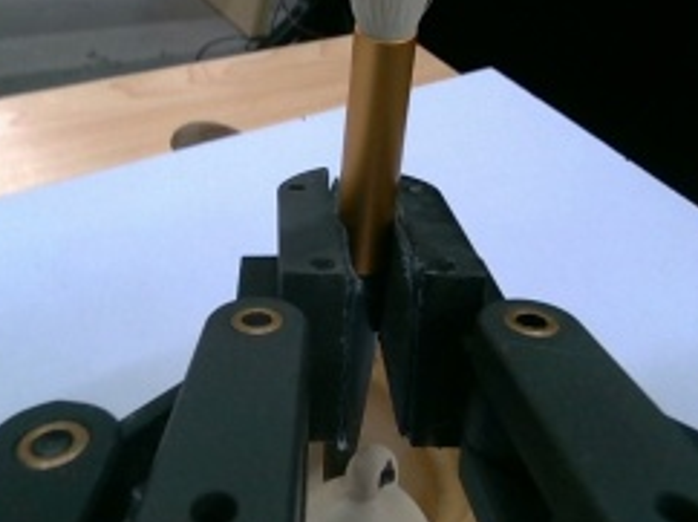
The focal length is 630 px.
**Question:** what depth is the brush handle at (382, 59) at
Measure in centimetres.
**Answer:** 8.4cm

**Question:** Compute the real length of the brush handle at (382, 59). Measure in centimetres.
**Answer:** 3.5cm

